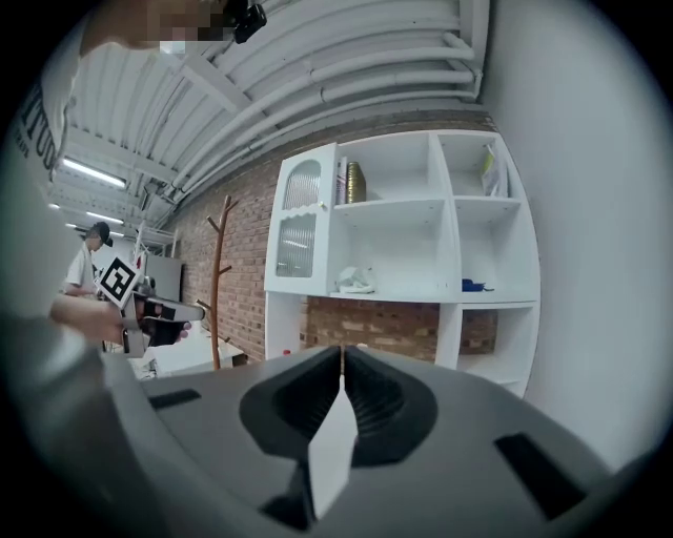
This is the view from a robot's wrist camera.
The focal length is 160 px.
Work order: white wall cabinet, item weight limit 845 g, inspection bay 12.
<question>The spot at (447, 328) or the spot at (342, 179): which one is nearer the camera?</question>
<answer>Closer: the spot at (447, 328)</answer>
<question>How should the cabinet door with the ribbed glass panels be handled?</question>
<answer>Move it gently by its small knob and avoid knocking the glass panels.</answer>
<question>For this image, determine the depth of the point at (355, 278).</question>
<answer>54 cm.</answer>
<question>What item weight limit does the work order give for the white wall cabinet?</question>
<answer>845 g</answer>
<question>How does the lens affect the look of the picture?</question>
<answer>The fisheye lens bends straight lines and leaves the corners dark.</answer>
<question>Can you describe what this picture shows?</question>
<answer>A wide-angle view over a dark gripper shows a white shelving unit with an open glass-paneled door against a brick wall, with a wooden coat stand and people to the left.</answer>
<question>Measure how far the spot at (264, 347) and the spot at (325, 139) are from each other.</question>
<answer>I'd say 165 cm.</answer>
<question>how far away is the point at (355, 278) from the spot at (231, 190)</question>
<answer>Around 177 cm.</answer>
